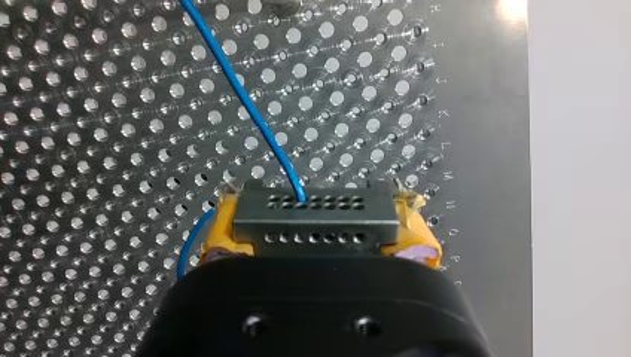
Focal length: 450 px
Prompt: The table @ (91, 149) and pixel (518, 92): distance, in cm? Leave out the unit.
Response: 30.5

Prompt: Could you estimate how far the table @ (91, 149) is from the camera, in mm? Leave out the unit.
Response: 337

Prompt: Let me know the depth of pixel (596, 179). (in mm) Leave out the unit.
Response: 325

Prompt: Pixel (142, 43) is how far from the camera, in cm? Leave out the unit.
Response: 30.8

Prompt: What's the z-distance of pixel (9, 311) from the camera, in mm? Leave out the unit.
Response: 393

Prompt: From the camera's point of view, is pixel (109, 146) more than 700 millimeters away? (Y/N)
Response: N

